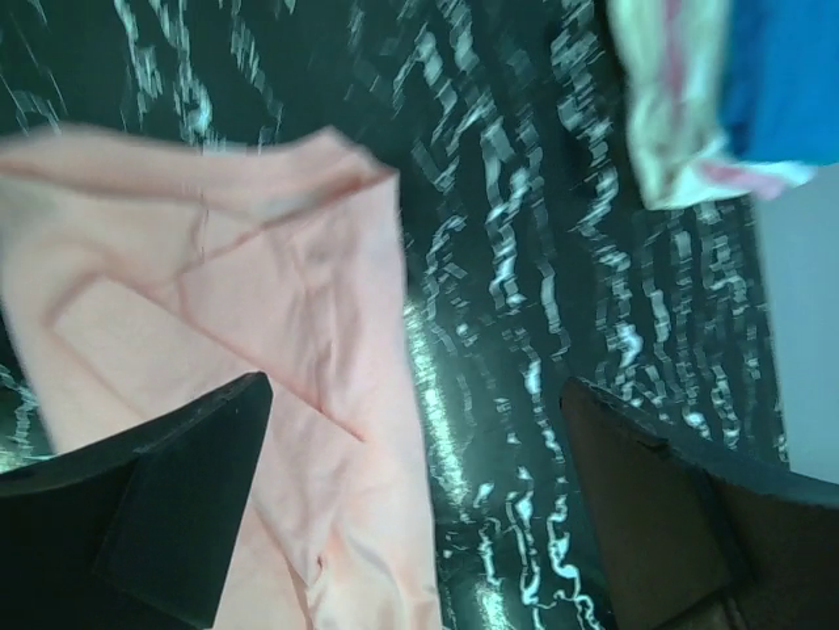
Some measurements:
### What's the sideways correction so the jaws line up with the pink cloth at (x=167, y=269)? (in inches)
5.5 inches to the left or so.

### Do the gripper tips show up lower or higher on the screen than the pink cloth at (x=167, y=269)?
The gripper tips are lower in the image.

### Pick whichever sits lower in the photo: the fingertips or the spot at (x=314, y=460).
In the photo, the spot at (x=314, y=460) appears lower than the fingertips.

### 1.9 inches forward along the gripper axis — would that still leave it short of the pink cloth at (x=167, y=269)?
Yes

